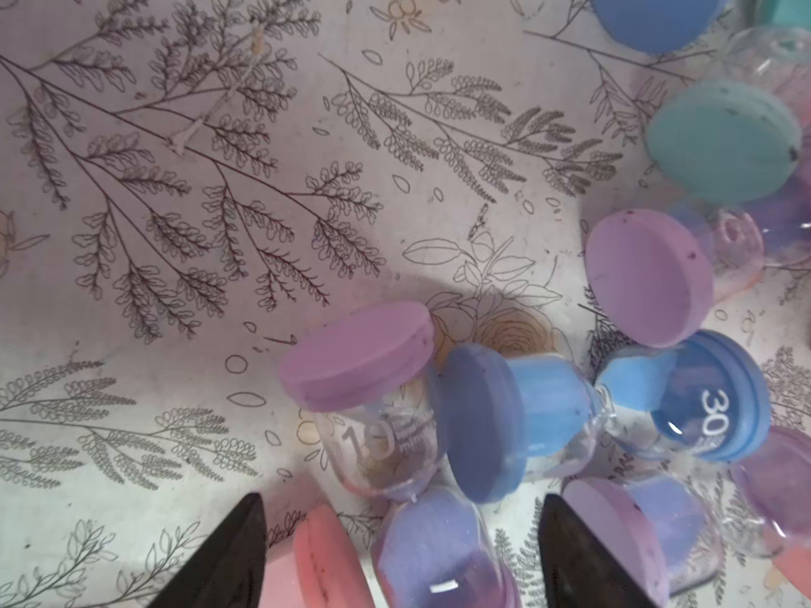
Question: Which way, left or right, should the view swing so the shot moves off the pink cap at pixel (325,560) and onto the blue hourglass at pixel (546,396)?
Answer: right

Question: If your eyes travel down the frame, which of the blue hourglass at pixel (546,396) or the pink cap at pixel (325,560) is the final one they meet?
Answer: the pink cap

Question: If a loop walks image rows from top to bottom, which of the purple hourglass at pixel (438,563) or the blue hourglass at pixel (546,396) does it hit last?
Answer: the purple hourglass

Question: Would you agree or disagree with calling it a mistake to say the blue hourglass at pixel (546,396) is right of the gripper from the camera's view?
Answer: disagree

